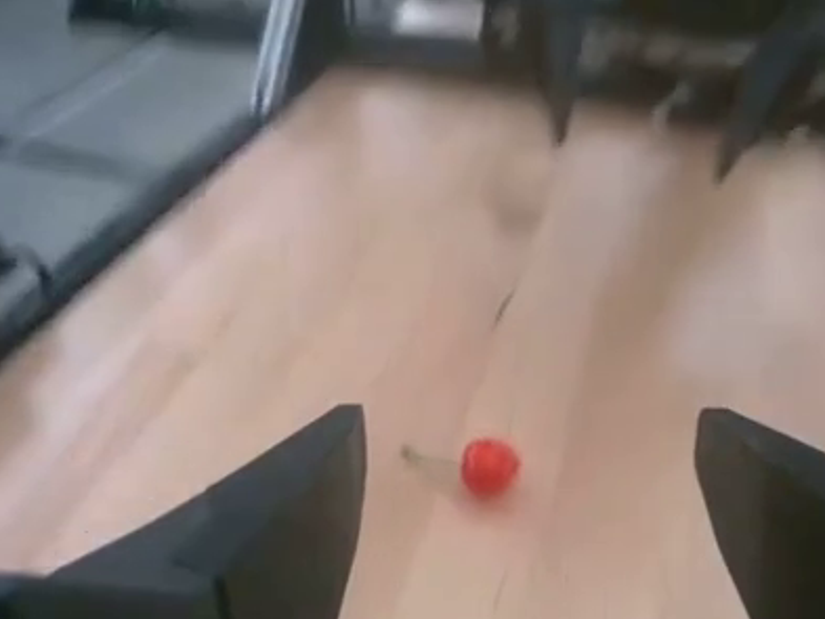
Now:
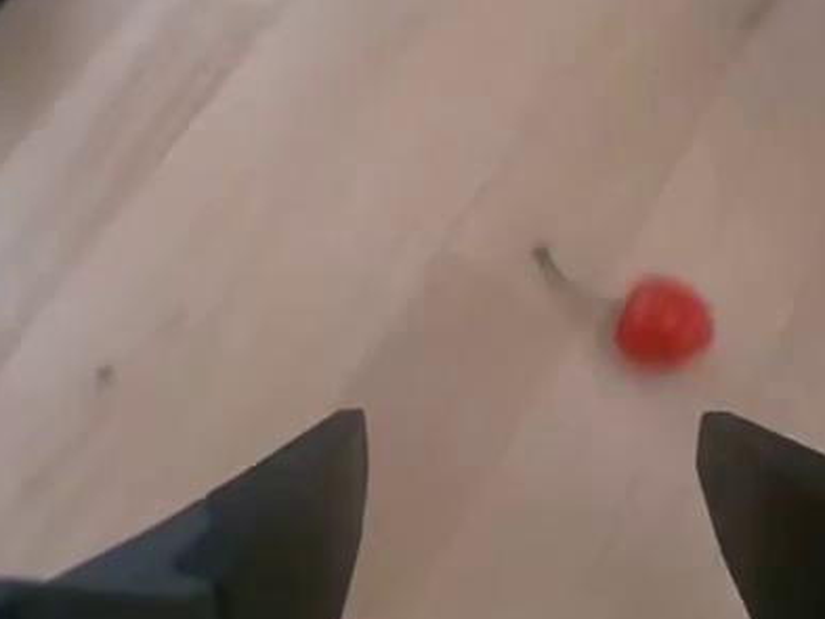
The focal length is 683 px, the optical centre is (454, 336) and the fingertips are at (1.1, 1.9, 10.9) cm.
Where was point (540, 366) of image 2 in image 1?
[418, 518]
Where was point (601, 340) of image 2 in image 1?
[455, 495]
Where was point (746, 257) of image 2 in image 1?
[531, 431]
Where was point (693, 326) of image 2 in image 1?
[508, 461]
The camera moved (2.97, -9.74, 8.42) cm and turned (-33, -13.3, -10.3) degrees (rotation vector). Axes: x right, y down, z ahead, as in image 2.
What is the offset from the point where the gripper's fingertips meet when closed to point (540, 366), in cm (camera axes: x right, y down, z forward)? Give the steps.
Same point in image 1: (418, 518)
Lens distortion: small
Without the rotation = (418, 518) rotated by (33, 13.3, 10.3) degrees = (586, 119)
Shift in y = 119 − 366 = -247 px
Pixels from centre = 119 − 336 = -217 px
Depth = (focal length × move down − pixels from centre × move ahead) / shift = (683 × (-9.74) − (-217) × 8.42) / (-247) = (-6652.42 − (-1827.14)) / (-247) = -4825.28 / (-247) = 19.5 cm
Right of the camera = (x − centre x) × depth / focal length = (540 − 454) × 19.5 / 683 = 2.5 cm
Down from the camera = (y − centre y) × depth / focal length = (366 − 336) × 19.5 / 683 = 0.9 cm
From the fingertips = (right, down, depth) − fingertips = (2.5, 0.9, 19.5) − (1.1, 1.9, 10.9) = (1.4, -1.0, 8.6) cm
Between the fingers? no
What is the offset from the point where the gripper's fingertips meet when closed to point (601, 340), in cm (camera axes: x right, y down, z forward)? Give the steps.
Same point in image 1: (455, 495)
Lens distortion: small
Without the rotation = (455, 495) rotated by (33, 13.3, 10.3) degrees = (630, 101)
Shift in y = 101 − 340 = -239 px
Pixels from centre = 101 − 336 = -235 px
Depth = (focal length × move down − pixels from centre × move ahead) / shift = (683 × (-9.74) − (-235) × 8.42) / (-239) = (-6652.42 − (-1978.7)) / (-239) = -4673.72 / (-239) = 19.6 cm
Right of the camera = (x − centre x) × depth / focal length = (601 − 454) × 19.6 / 683 = 4.2 cm
Down from the camera = (y − centre y) × depth / focal length = (340 − 336) × 19.6 / 683 = 0.1 cm
From the fingertips = (right, down, depth) − fingertips = (4.2, 0.1, 19.6) − (1.1, 1.9, 10.9) = (3.1, -1.8, 8.7) cm
Between the fingers? no
